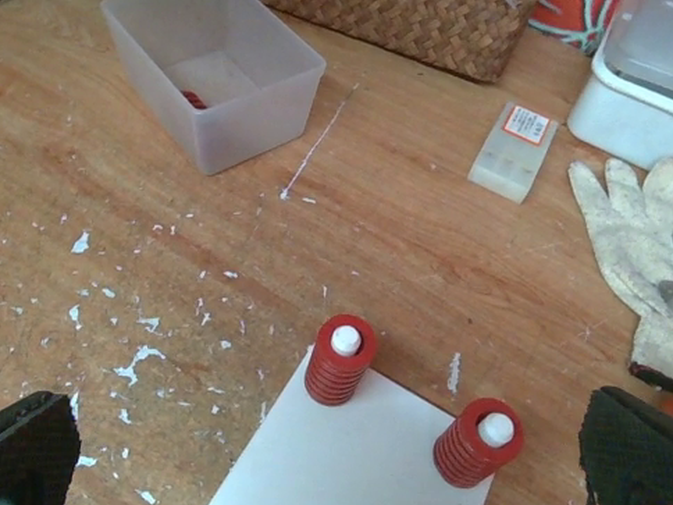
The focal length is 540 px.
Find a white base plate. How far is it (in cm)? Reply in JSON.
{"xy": [333, 484], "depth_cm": 27.3}
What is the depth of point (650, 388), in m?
0.346
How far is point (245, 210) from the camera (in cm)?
38.8
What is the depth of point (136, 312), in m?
0.331
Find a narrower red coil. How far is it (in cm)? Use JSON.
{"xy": [333, 377], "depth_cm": 26.7}
